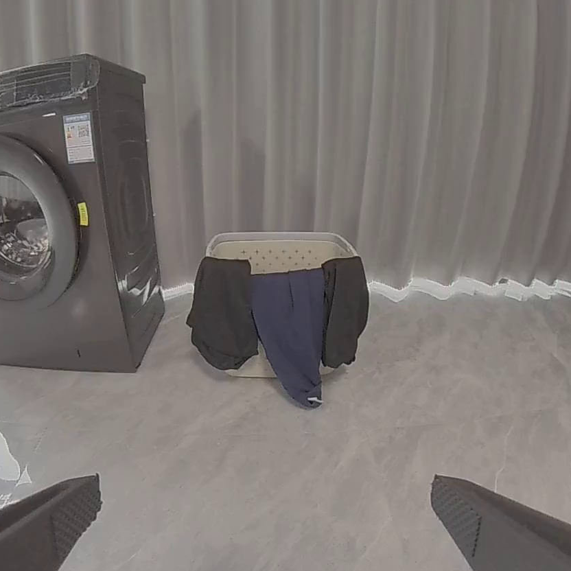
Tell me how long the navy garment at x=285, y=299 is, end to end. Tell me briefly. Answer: End to end, the navy garment at x=285, y=299 spans about 30.5 cm.
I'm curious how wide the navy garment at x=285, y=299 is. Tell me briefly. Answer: Measured across, the navy garment at x=285, y=299 comes to 15.4 cm.
